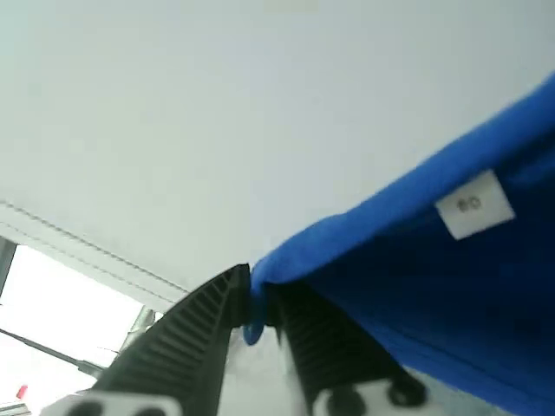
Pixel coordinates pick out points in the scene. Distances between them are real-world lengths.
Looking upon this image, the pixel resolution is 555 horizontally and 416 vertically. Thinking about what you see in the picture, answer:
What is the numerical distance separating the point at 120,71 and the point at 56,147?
0.167 m

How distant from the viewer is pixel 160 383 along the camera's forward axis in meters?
0.082

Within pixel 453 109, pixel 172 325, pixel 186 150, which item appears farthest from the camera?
pixel 186 150

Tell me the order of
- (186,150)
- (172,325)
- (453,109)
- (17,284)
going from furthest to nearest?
(17,284) → (186,150) → (453,109) → (172,325)

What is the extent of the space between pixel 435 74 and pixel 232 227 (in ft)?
1.186

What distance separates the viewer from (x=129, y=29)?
539 millimetres

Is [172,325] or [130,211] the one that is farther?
[130,211]

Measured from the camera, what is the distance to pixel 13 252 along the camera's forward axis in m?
2.186

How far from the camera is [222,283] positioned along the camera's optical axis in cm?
12.0

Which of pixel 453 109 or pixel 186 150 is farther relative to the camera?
pixel 186 150

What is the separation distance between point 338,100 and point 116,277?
468 millimetres

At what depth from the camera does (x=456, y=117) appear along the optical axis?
20.80 inches

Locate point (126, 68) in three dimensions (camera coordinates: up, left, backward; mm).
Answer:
(201, 214, -560)

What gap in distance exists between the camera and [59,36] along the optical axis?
55.9 centimetres

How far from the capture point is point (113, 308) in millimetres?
2227

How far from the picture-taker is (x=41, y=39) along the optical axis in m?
0.565

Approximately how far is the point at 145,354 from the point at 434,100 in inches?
20.71

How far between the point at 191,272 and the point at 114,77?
324 millimetres

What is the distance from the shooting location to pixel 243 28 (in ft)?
1.692

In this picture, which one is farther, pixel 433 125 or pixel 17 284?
pixel 17 284

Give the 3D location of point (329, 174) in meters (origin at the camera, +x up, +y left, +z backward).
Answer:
(0.050, -0.077, -0.571)

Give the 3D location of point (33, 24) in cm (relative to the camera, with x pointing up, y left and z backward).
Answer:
(26.4, 34.8, -55.9)

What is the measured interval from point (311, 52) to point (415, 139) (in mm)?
185
